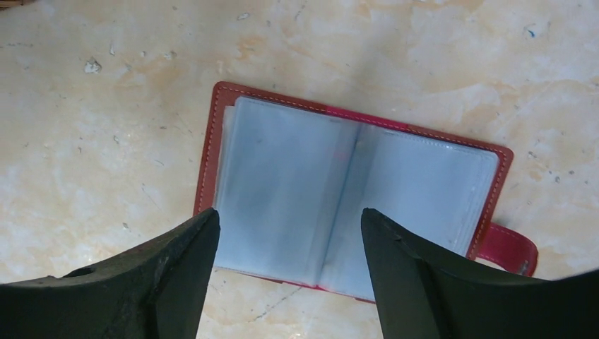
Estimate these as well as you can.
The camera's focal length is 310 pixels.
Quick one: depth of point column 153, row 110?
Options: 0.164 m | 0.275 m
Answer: 0.164 m
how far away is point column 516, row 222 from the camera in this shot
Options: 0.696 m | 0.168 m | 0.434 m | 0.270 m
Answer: 0.168 m
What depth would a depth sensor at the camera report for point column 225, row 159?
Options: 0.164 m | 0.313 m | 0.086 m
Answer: 0.164 m
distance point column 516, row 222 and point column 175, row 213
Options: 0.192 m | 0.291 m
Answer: 0.192 m
